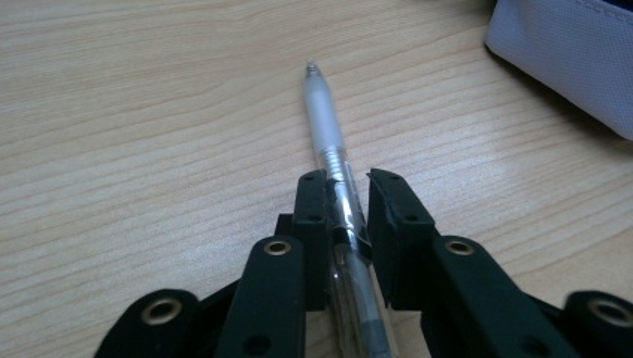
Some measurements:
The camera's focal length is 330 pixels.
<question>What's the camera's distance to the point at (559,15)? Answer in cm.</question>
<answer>12.3 cm</answer>
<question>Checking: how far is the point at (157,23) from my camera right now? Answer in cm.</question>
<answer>17.8 cm</answer>
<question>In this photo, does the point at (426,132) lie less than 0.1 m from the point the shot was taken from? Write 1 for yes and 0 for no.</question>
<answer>0</answer>
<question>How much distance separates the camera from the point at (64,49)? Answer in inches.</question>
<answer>6.6 in</answer>
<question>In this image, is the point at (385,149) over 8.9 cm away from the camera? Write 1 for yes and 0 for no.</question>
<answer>1</answer>
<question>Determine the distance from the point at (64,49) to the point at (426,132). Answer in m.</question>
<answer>0.186 m</answer>
